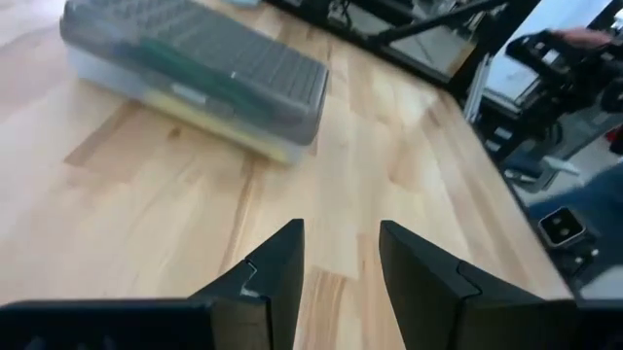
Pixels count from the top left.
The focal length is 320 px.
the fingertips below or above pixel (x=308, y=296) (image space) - Above
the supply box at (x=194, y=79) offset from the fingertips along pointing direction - 15.5 centimeters
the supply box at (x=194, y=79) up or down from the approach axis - Up
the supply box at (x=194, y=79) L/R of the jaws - Left
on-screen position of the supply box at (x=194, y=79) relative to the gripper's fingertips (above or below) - Above
